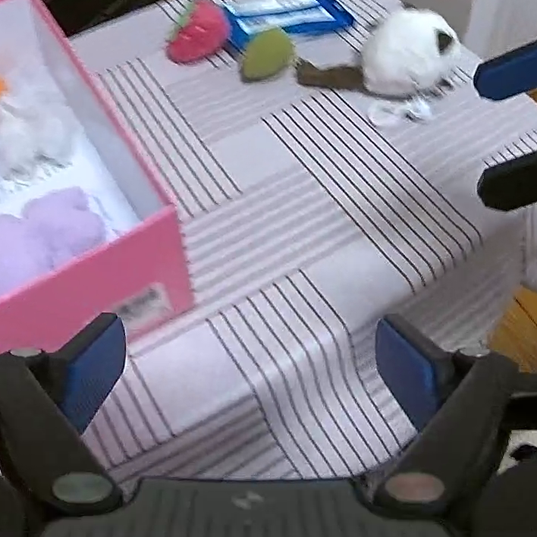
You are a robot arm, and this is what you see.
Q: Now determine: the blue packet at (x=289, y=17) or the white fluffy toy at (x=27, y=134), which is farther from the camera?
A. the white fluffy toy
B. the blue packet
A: B
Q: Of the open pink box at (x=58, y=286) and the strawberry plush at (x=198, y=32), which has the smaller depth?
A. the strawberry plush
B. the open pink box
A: B
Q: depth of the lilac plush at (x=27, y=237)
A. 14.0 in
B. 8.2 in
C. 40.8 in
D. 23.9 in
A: A
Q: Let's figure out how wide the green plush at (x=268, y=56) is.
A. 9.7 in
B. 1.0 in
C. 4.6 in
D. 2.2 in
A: D
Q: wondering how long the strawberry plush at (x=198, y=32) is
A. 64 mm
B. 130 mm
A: A
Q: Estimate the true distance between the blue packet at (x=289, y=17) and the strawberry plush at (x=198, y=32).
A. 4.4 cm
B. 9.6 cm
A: B
